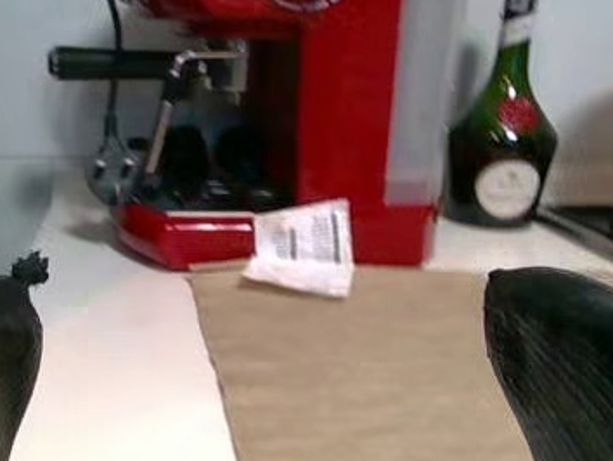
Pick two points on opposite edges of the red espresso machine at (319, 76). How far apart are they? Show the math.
Actual size ≈ 27.2 cm
Opposite edges: (106, 48), (449, 94)
Size in the image = sqrt((449 - 106)^2 + (94 - 48)^2) = 346 px
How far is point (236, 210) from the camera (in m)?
0.53
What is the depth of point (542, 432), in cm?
8.6
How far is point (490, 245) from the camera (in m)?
0.62
